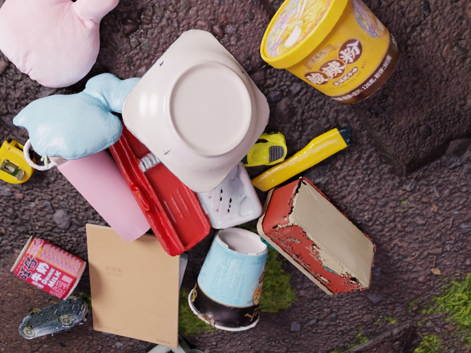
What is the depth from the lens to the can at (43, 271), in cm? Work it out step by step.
Opposite edges: (19, 253), (78, 282)
Physical span across the line of sight ~ 10.0 cm
Apparent span = sqrt((78 - 19)**2 + (282 - 253)**2) = 66 px
Focal length ~ 460 px
Depth = focal length * physical span / apparent span = 460 * 10.0 / 66 = 69.7 cm
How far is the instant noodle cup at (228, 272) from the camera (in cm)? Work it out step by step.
Opposite edges: (229, 227), (229, 331)
Physical span across the line of sight ~ 15.3 cm
Apparent span = 331 - 227 = 104 px
Depth = focal length * physical span / apparent span = 460 * 15.3 / 104 = 67.7 cm
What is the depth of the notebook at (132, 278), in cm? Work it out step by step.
Opposite edges: (146, 234), (146, 341)
Physical span across the line of sight ~ 17.0 cm
Apparent span = 341 - 234 = 107 px
Depth = focal length * physical span / apparent span = 460 * 17.0 / 107 = 73.1 cm
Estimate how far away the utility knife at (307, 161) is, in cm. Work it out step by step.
Opposite edges: (254, 185), (351, 130)
Physical span across the line of sight ~ 15.4 cm
Apparent span = sqrt((351 - 254)**2 + (185 - 130)**2) = 112 px
Depth = focal length * physical span / apparent span = 460 * 15.4 / 112 = 63.2 cm
